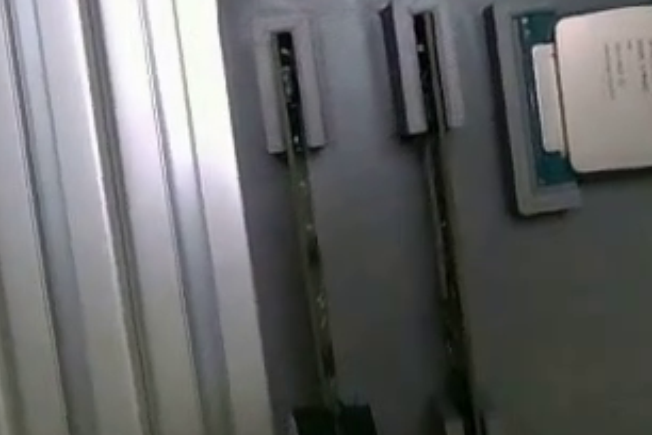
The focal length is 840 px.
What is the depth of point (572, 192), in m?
0.225
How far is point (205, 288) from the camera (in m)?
0.250
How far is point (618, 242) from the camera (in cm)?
23.6
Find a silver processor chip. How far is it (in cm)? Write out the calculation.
Location: (631, 69)
Endpoints: (620, 7), (643, 167)
Span in pixels = sqrt((643 - 620)^2 + (167 - 7)^2) = 162 px
Real span ≈ 4.3 cm
Distance from the camera = focal length * real span / span in pixels = 840 * 4.3 / 162 = 22.3 cm
